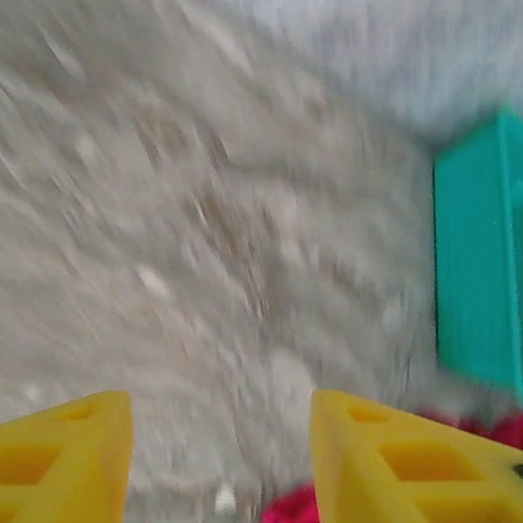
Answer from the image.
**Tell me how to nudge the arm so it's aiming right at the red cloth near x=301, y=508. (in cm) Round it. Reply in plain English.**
To center the red cloth near x=301, y=508 on the tool axis, the gripper moves 7 centimeters right and 31 centimeters down.

